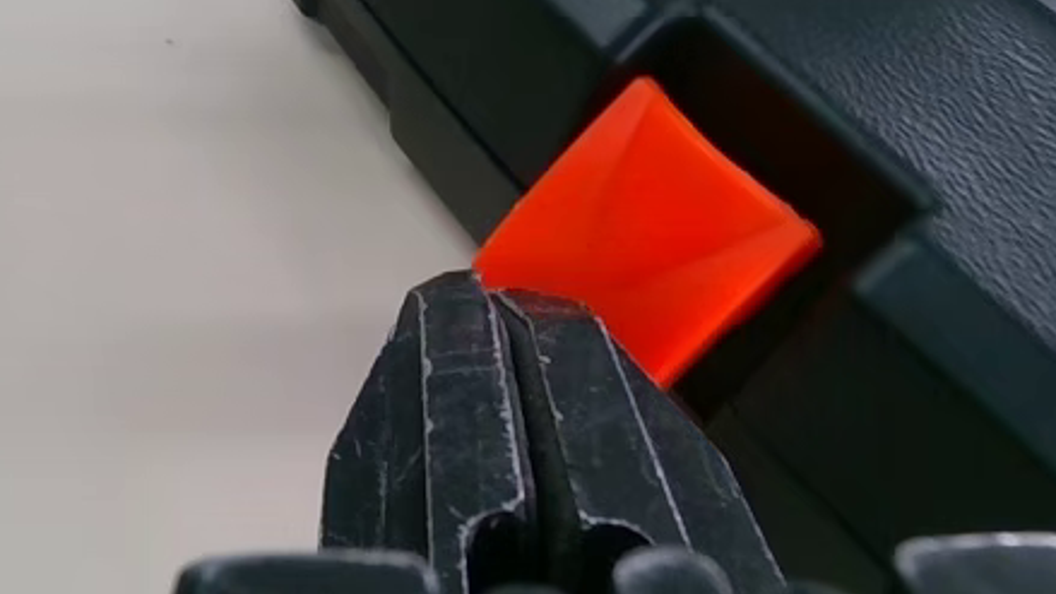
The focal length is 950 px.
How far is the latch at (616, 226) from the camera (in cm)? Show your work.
Physical span ≈ 2.8 cm
Endpoints: (551, 167), (730, 329)
Apparent span = √((730 - 551)² + (329 - 167)²) = 241 px
Distance from the camera = focal length × physical span / apparent span = 950 × 2.8 / 241 = 11.0 cm
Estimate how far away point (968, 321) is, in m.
0.097
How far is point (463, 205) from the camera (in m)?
0.158
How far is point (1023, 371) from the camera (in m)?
0.094
